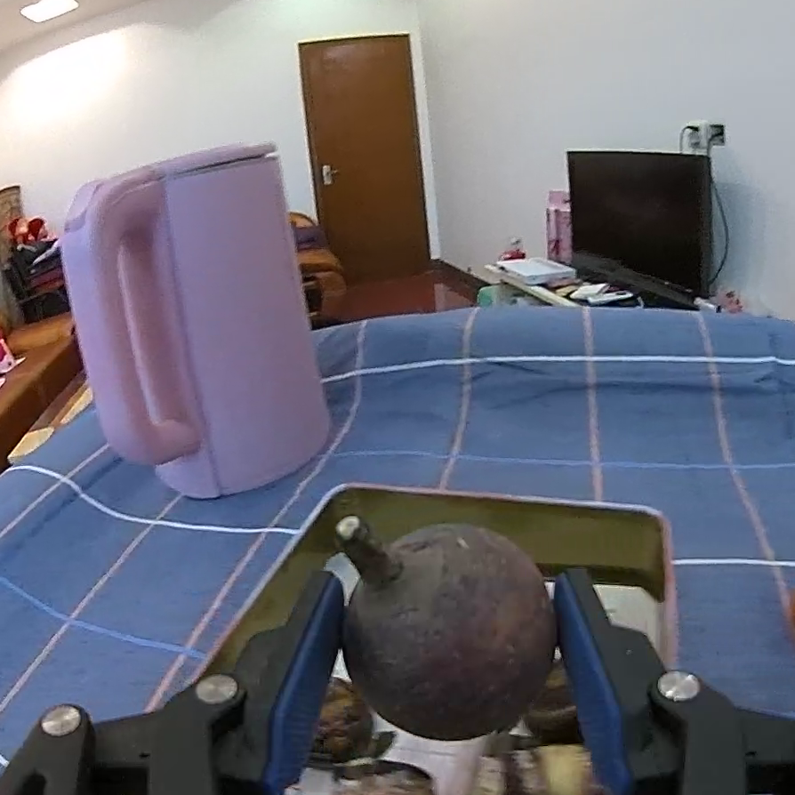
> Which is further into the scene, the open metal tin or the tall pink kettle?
The tall pink kettle is deeper.
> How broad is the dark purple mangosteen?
I'd put it at 4.3 centimetres.
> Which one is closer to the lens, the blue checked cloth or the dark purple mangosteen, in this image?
The dark purple mangosteen is nearer.
